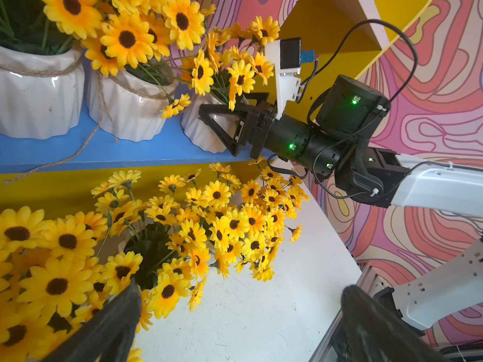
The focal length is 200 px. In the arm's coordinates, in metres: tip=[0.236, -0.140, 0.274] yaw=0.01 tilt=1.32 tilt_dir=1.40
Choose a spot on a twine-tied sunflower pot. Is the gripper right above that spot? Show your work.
Twine-tied sunflower pot: pixel (30, 87)
Where the gripper would land: (116, 360)
Offset right in the image: about -0.158 m
Offset up in the image: about 0.129 m
Image right, in the arm's axes = (cos(yaw), sin(yaw)) = (cos(0.01), sin(0.01)) = (1.000, 0.010)
Image up, in the arm's axes = (-sin(yaw), cos(yaw)) = (-0.010, 1.000)
Move = offset right * image right + offset up * image up = -0.158 * (1.000, 0.010) + 0.129 * (-0.010, 1.000) = (-0.159, 0.127) m
Goal = tip + move = (0.236, -0.140) + (-0.159, 0.127) = (0.077, -0.013) m
Distance to move = sqrt((-0.159)^2 + 0.127^2) = 0.203 m
Lined up (within 0.02 m)? 0.203 >= 0.02, so no
